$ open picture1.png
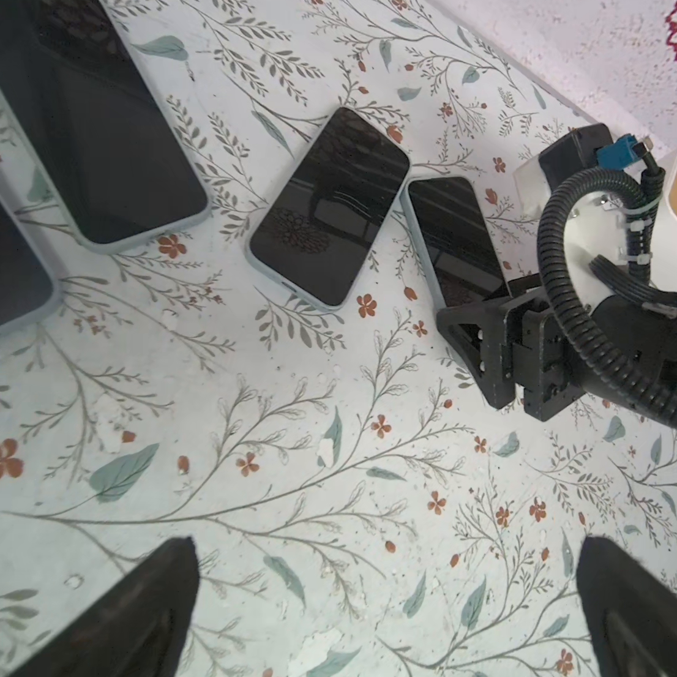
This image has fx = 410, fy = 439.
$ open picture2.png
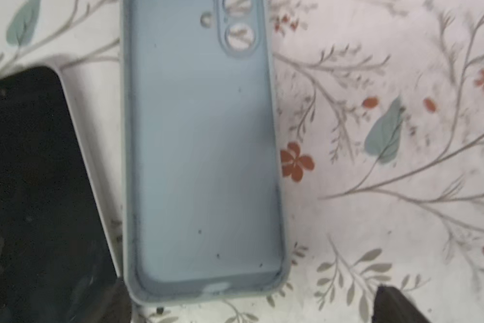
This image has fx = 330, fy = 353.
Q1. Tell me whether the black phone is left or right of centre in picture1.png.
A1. Right.

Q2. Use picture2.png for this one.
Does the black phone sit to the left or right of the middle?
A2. Left.

